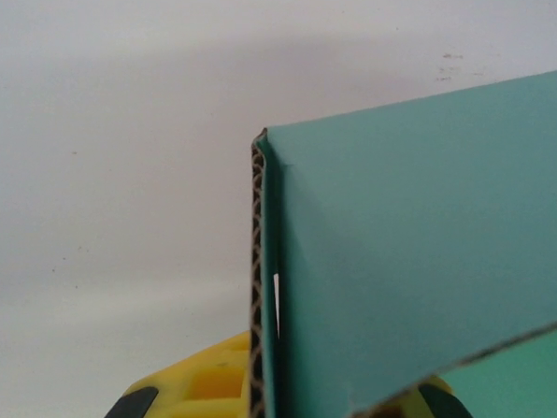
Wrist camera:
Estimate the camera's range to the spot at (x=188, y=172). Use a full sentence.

The range from the camera to the spot at (x=188, y=172) is 25.4 cm.

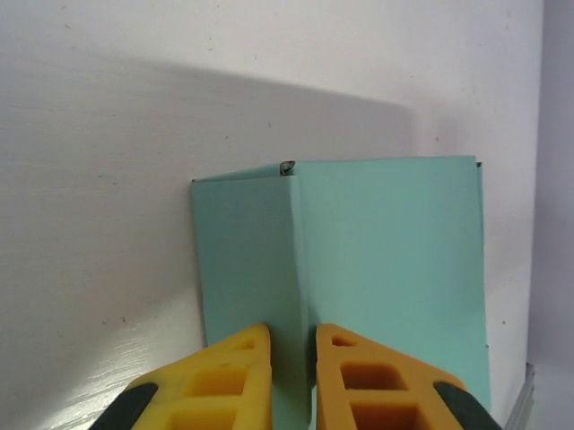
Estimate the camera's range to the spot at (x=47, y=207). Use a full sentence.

The range from the camera to the spot at (x=47, y=207) is 8.0 cm.

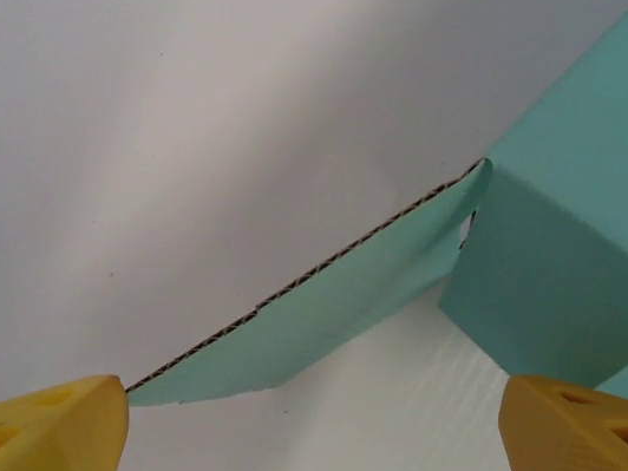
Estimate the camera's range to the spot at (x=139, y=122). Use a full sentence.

The range from the camera to the spot at (x=139, y=122) is 19.9 cm.

